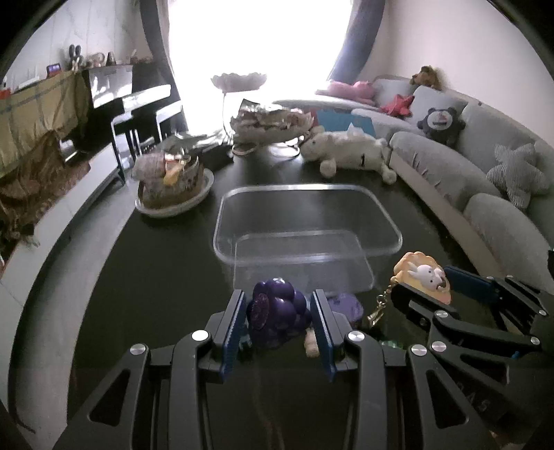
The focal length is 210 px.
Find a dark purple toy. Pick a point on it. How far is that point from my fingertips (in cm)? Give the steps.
Where the fingertips would meet: at (277, 296), depth ≈ 13.1 cm
Dark purple toy: at (277, 313), depth ≈ 9.2 cm
Ahead = object depth − fingertip depth = 9.2 − 13.1 = -3.9 cm
Right of the fingertips ≈ 0.0 cm
Down from the fingertips ≈ -0.2 cm
Straight-line distance = √(ahead² + right² + down²) = √((-3.9)² + 0.0² + (-0.2)²) = 3.9 cm
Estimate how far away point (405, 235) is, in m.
0.387
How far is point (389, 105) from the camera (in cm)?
157.4
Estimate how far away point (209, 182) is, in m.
0.485
